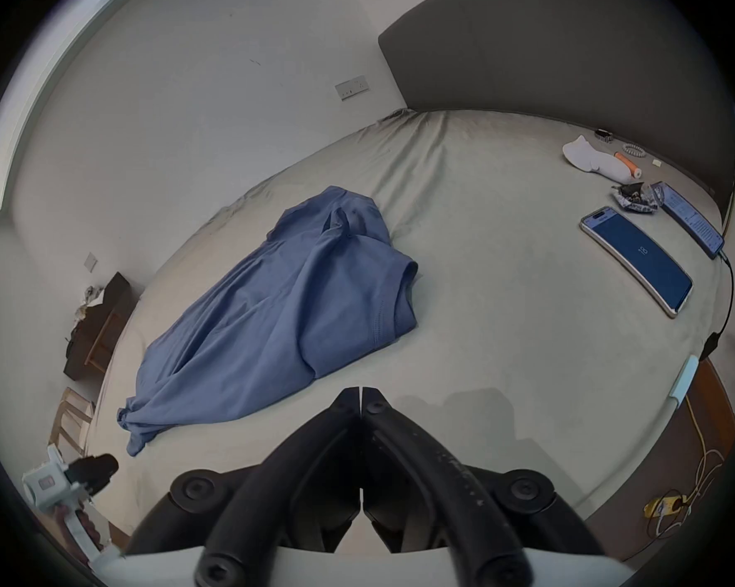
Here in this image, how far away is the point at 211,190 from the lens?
1.095 meters

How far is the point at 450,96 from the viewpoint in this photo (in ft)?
2.338

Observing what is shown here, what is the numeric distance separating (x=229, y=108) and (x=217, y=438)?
1.425 m

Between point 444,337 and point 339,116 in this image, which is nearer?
point 444,337

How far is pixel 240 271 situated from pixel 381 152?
0.510 meters

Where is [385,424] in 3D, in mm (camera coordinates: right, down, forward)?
(7, 46, 75)

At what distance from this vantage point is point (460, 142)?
0.466 meters

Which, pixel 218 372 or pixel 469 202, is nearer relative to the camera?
pixel 218 372

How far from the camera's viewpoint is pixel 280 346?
8.57 inches

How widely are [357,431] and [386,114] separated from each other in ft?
4.925

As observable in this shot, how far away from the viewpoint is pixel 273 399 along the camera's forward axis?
8.40 inches

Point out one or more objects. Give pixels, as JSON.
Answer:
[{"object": "phone", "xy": [635, 260]}]

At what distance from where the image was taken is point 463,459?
0.125m

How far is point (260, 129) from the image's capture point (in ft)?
3.236

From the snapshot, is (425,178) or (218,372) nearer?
(218,372)

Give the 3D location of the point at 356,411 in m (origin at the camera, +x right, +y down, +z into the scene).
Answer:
(-0.004, 0.047, 0.086)

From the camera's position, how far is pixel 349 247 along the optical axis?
0.283m

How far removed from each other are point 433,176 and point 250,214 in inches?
26.14
